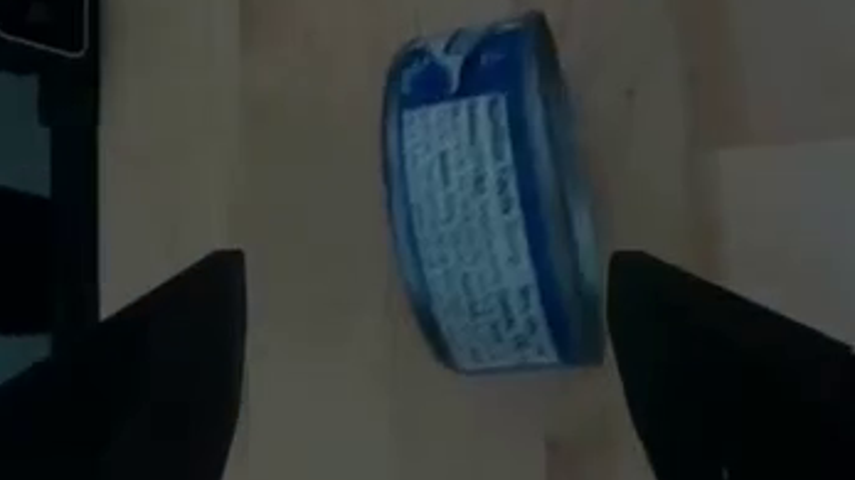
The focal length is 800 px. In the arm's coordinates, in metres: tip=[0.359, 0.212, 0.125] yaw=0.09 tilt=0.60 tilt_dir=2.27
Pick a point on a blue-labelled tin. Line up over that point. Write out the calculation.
Blue-labelled tin: pixel (494, 195)
Going straight down, the gripper lands at: (486, 264)
Error right in the picture ~ 0.002 m
Error up in the picture ~ 0.012 m
Picture right, in the arm's axes = (cos(yaw), sin(yaw)) = (cos(0.09), sin(0.09)) = (0.996, 0.090)
Picture up, in the arm's axes = (-sin(yaw), cos(yaw)) = (-0.090, 0.996)
Move = error right * picture right + error up * picture up = 0.002 * (0.996, 0.090) + 0.012 * (-0.090, 0.996) = (0.001, 0.012) m
Goal = tip + move = (0.359, 0.212) + (0.001, 0.012) = (0.360, 0.224) m
Length of the move = sqrt(0.001**2 + 0.012**2) = 0.012 m
Already lined up (within 0.02 m)? 0.012 < 0.02, so yes
